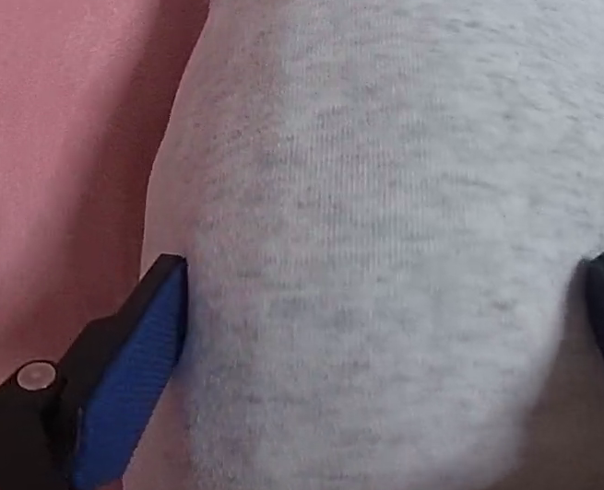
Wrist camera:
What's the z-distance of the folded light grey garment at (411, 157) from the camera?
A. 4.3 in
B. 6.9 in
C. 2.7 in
A.
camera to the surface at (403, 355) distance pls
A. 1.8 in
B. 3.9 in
B.
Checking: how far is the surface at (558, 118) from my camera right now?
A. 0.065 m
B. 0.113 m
B.
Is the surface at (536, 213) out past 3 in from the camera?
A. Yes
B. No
A.
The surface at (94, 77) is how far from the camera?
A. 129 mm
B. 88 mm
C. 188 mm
C.
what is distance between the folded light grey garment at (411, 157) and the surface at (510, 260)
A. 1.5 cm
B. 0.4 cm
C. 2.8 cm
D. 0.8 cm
C.
